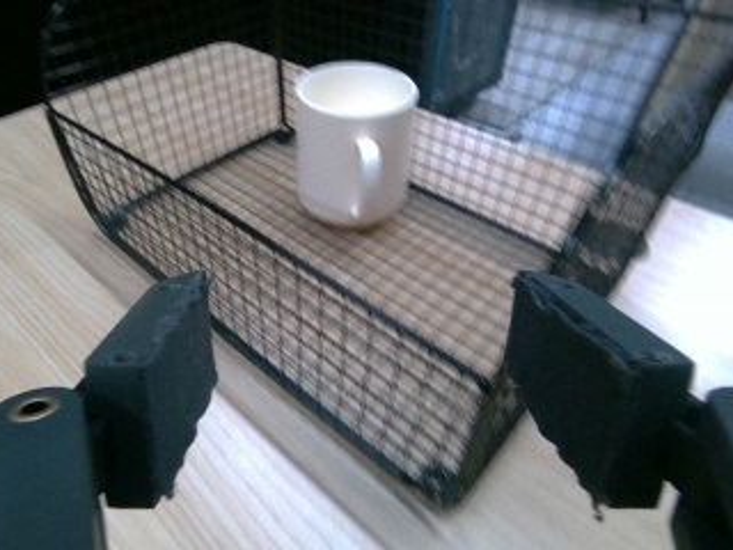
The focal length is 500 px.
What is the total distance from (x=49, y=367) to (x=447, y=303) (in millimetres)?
246

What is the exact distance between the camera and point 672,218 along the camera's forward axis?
0.399 m

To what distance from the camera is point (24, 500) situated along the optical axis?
4.6 cm

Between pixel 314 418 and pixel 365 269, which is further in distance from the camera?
pixel 365 269

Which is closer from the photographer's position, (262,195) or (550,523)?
(550,523)

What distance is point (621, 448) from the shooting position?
71 mm

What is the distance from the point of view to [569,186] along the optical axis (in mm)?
430

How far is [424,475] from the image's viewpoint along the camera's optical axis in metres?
0.236

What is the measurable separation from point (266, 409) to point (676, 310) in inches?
10.31

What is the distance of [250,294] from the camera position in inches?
12.75

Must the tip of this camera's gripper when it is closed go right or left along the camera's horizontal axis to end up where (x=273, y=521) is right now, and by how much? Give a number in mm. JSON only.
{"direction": "left", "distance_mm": 41}

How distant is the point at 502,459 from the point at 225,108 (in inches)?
17.32

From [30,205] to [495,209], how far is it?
1.247 ft

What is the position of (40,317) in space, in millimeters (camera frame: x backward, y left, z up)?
(-303, 211, -27)

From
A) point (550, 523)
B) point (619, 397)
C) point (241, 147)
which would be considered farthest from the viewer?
point (241, 147)

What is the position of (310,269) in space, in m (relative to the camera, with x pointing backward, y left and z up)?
(-0.205, 0.024, 0.002)

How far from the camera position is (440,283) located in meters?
0.338

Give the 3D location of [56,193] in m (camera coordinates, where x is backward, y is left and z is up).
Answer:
(-0.399, 0.264, 0.069)

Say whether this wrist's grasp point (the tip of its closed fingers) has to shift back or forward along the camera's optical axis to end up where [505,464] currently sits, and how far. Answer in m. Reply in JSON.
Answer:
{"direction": "forward", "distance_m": 0.138}

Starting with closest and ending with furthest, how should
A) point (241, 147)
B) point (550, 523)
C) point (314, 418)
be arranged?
1. point (550, 523)
2. point (314, 418)
3. point (241, 147)

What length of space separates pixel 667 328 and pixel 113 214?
39.1 cm

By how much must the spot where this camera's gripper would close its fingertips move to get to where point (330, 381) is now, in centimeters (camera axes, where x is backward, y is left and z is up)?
(-16.5, 1.8, -5.3)

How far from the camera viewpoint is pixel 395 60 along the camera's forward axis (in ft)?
4.913

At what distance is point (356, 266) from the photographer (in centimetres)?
34.5

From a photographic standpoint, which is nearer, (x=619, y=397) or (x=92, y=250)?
(x=619, y=397)

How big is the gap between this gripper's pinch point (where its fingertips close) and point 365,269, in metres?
0.230

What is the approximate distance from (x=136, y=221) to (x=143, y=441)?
1.139ft
